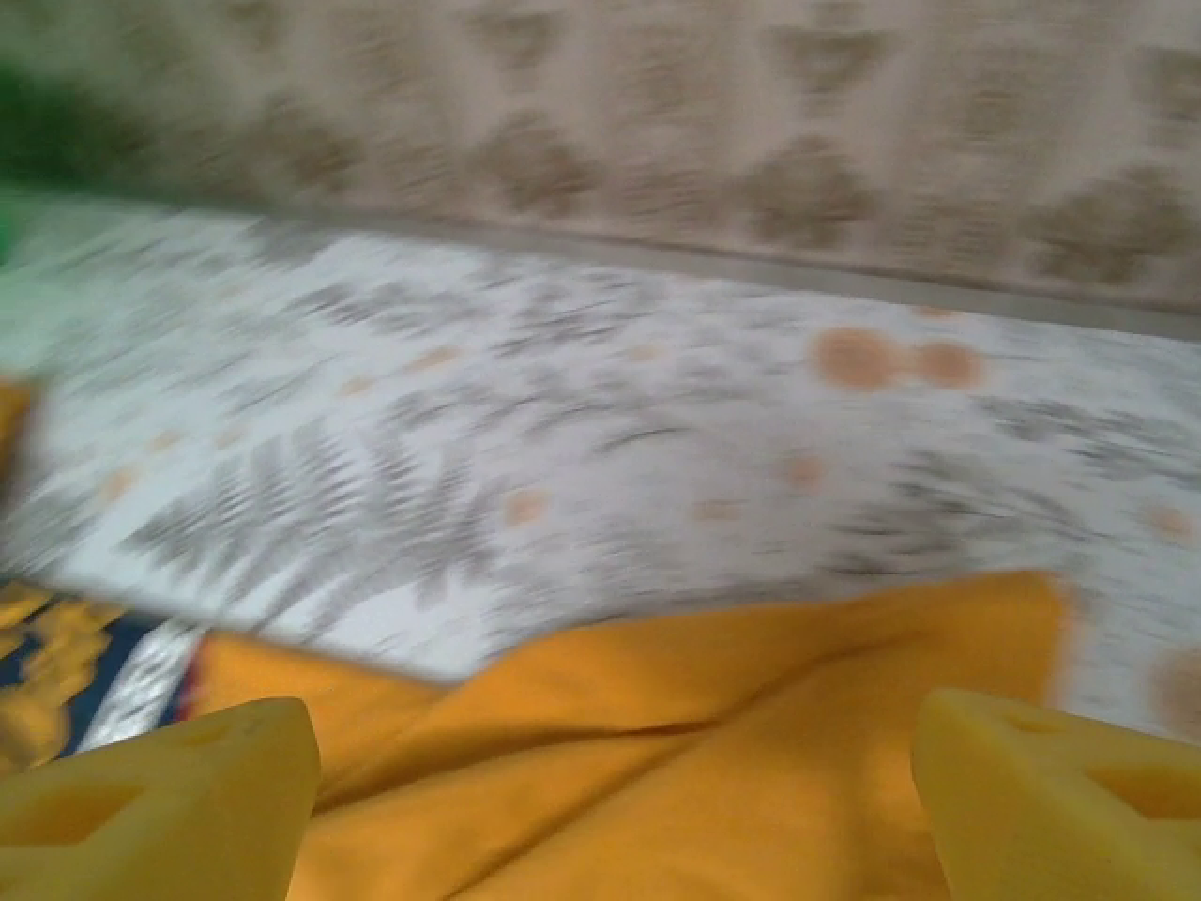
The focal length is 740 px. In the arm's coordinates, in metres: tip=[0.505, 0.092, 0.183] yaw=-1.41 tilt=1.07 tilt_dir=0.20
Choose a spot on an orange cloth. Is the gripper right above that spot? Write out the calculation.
Orange cloth: at (710, 755)
Where the gripper would land: (653, 871)
Offset right in the picture ≈ 0.020 m
Offset up in the picture ≈ 0.030 m
Picture right, in the arm's axes = (cos(yaw), sin(yaw)) = (cos(-1.41), sin(-1.41)) = (0.160, -0.987)
Picture up, in the arm's axes = (-sin(yaw), cos(yaw)) = (0.987, 0.160)
Move = offset right × picture right + offset up × picture up = 0.020 × (0.160, -0.987) + 0.030 × (0.987, 0.160) = (0.033, -0.015) m
Target = tip + move = (0.505, 0.092) + (0.033, -0.015) = (0.538, 0.077) m
Length of the move = √(0.033² + (-0.015)²) = 0.036 m
Lined up (within 0.02 m)? 0.036 ≥ 0.02, so no
